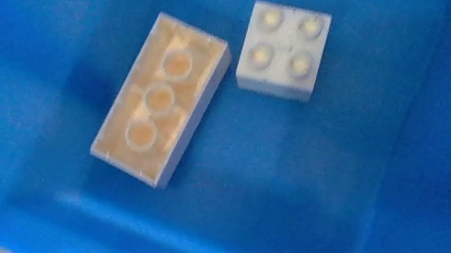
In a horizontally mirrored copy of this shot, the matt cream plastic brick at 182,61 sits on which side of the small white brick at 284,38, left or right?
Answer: right
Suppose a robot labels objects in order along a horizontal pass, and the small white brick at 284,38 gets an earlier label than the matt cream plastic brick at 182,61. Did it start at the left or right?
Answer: right
